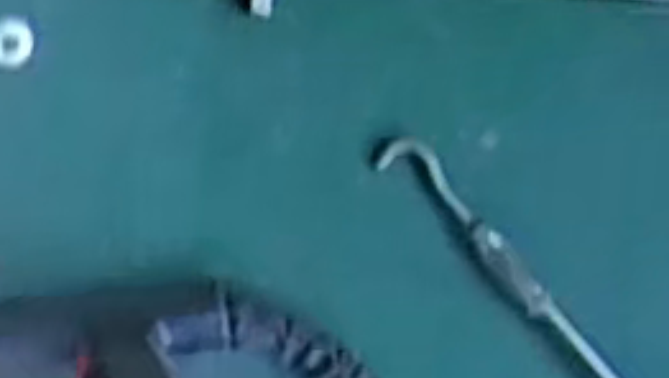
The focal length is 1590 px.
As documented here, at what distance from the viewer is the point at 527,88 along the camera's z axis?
1.114 m

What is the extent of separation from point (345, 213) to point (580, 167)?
0.179m

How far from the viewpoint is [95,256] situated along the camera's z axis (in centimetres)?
109.6

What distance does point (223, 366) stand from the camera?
1073mm

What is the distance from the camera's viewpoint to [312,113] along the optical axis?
109.1cm

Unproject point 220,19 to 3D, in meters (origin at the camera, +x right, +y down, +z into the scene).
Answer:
(-0.078, -0.116, 1.078)

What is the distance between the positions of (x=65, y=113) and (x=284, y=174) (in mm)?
157

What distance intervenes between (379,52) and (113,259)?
23.2 centimetres

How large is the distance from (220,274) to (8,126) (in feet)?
0.584

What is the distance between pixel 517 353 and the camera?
3.645 ft

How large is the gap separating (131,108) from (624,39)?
0.345 meters

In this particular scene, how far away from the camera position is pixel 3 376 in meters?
1.072

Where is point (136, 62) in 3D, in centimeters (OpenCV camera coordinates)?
(-13.6, -8.6, 107.9)

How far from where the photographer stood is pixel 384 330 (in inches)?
44.14

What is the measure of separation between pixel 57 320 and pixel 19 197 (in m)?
0.093

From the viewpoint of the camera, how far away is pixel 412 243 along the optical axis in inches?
43.53

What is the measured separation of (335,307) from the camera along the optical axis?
111.6 cm

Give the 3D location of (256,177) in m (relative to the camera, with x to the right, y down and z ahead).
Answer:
(-0.054, -0.008, 1.099)
